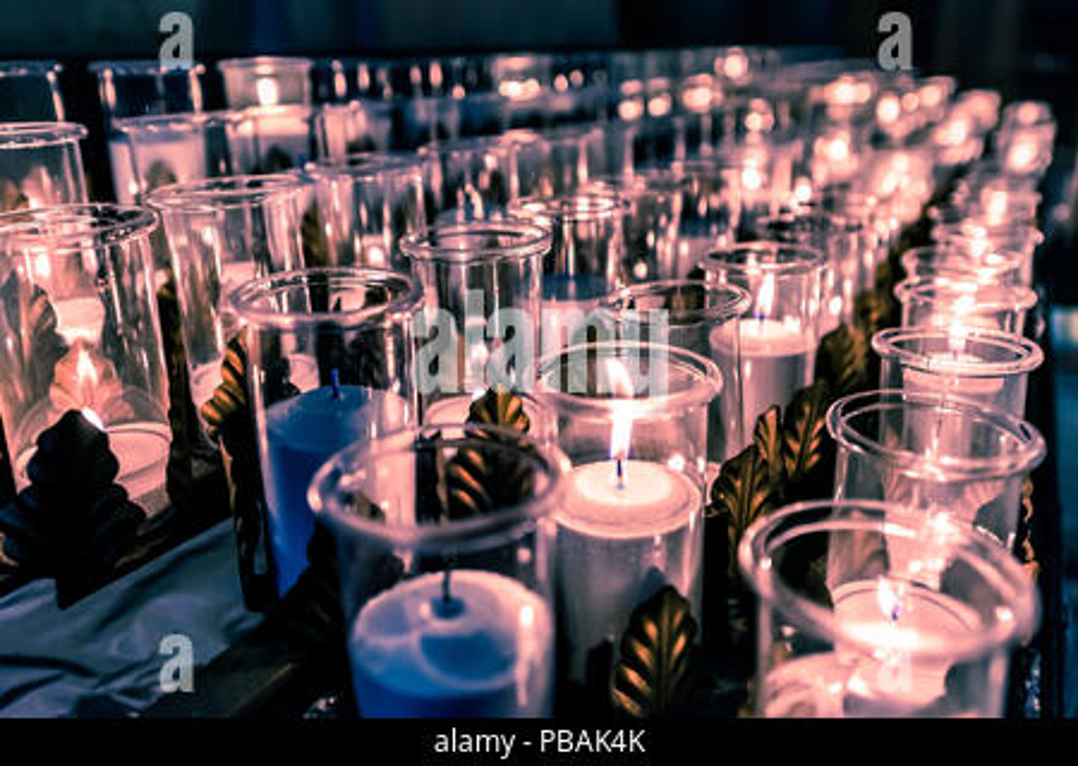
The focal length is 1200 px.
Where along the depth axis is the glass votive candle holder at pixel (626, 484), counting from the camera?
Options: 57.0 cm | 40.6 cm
40.6 cm
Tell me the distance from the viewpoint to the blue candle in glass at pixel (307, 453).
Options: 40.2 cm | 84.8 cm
40.2 cm
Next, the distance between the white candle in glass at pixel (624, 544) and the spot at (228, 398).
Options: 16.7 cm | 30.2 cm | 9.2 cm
16.7 cm
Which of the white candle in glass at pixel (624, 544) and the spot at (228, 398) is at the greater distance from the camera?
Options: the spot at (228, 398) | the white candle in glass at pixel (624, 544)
the spot at (228, 398)
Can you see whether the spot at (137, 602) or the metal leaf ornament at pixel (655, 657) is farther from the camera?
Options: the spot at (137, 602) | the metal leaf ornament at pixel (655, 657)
the spot at (137, 602)
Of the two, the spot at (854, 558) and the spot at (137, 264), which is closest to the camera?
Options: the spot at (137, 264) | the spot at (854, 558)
the spot at (854, 558)
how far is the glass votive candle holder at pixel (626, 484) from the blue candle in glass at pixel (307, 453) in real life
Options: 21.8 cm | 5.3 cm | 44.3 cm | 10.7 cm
10.7 cm
